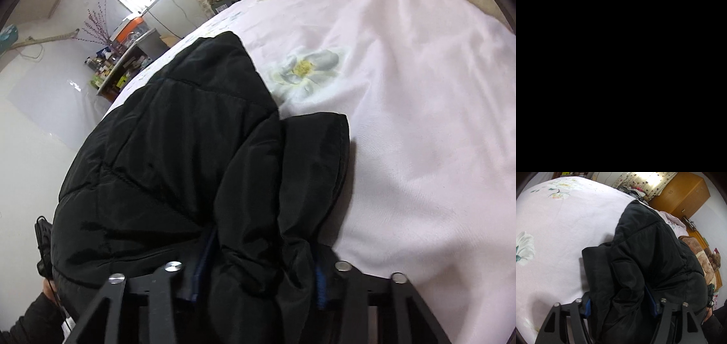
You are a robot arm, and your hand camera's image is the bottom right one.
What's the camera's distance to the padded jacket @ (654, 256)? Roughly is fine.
102 mm
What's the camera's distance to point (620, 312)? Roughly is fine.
75 mm
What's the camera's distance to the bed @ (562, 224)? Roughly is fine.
105 mm
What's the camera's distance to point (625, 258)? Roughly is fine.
93 mm
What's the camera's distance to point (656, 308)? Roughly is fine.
65 mm
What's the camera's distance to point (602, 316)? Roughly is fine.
77 mm
